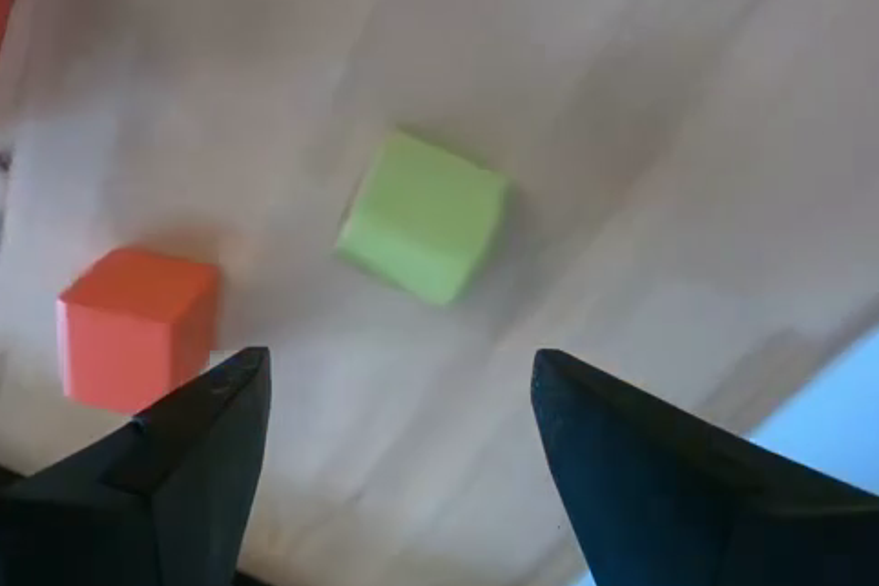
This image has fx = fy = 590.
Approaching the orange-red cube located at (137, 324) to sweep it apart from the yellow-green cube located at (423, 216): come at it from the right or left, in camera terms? right
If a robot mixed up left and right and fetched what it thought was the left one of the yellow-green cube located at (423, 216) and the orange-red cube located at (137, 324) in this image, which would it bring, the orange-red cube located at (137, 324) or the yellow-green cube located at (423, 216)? the yellow-green cube
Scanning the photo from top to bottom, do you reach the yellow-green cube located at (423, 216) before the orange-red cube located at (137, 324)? yes
